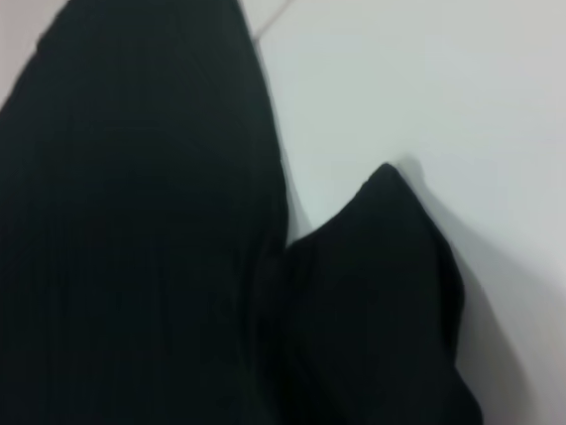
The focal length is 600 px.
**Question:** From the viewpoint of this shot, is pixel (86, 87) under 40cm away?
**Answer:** no

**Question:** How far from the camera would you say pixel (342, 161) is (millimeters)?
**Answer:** About 297mm from the camera.

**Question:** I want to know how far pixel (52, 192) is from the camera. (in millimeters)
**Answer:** Roughly 545mm.

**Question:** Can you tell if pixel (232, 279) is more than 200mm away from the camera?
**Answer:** yes

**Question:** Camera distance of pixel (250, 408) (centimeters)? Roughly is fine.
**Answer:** Looks like 29cm.

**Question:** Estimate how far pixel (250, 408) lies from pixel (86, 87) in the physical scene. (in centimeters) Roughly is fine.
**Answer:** Somewhere around 36cm.

